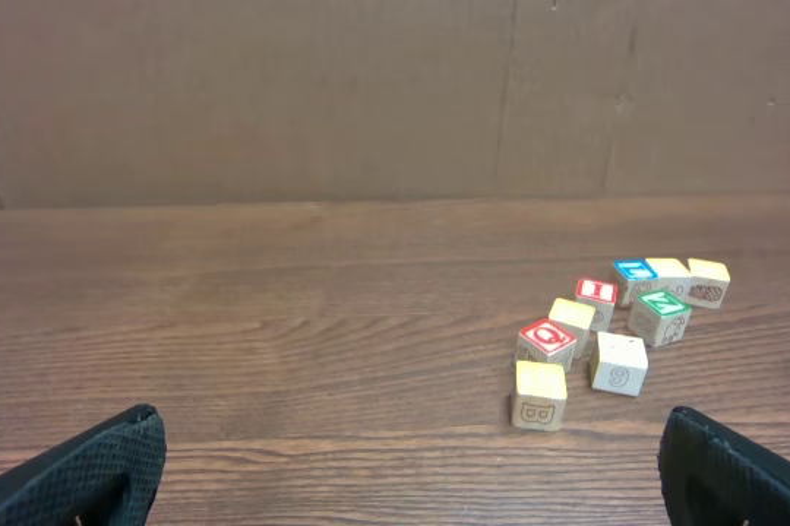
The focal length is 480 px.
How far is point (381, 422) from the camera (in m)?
0.306
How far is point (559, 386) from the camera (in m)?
0.293
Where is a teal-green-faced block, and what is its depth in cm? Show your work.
Pixel: (661, 316)
Edges: (635, 304), (682, 334)
Size in the image = √((682 - 635)² + (334 - 304)²) = 56 px
True size ≈ 4.2 cm
Distance = focal length × true size / size in the image = 480 × 4.2 / 56 = 36.0 cm
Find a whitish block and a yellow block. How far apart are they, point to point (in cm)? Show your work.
Whitish block: pixel (619, 363), depth ≈ 31.3 cm
Yellow block: pixel (542, 389), depth ≈ 29.0 cm
Gap across the image ≈ 5.9 cm
Depth gap = 31.3 - 29.0 = 2.3 cm
Distance = √(gap across the image² + depth gap²) = √(5.9² + 2.3²) = 6.3 cm
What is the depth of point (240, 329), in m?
0.388
